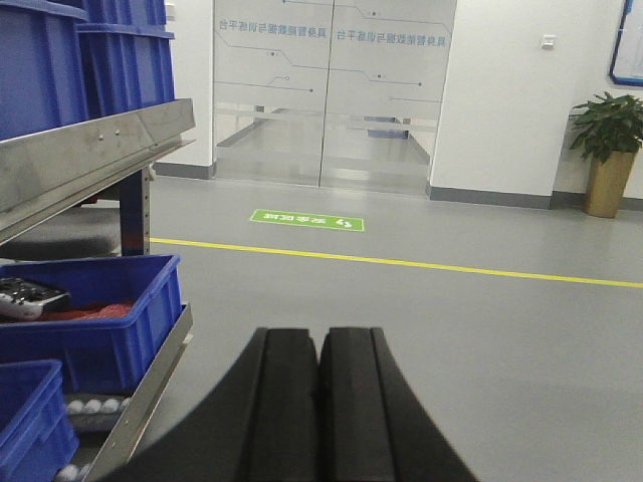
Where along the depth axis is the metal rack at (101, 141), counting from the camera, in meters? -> ~0.751 m.
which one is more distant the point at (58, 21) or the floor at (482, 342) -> The floor at (482, 342).
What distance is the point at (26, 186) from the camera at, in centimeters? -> ~56.2 cm.
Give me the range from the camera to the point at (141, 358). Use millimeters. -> ~1035 mm.
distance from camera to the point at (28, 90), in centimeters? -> ~59.8 cm.
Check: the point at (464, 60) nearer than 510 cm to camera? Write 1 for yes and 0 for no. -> 1
